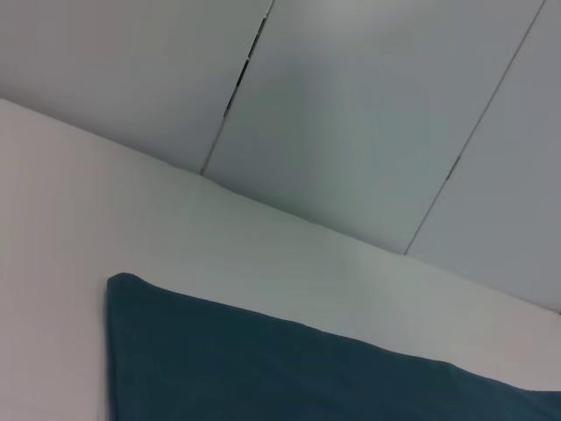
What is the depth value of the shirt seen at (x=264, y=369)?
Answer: Depth: 41.8 centimeters.
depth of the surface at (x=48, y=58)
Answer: The surface at (x=48, y=58) sits about 77.1 centimeters away.
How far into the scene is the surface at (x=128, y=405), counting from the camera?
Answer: It's 31.8 centimeters away.
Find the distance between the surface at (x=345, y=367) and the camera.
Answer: 48.0 centimeters.
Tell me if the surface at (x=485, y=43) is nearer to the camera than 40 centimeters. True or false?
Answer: False
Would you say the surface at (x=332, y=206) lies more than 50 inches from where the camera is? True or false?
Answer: False
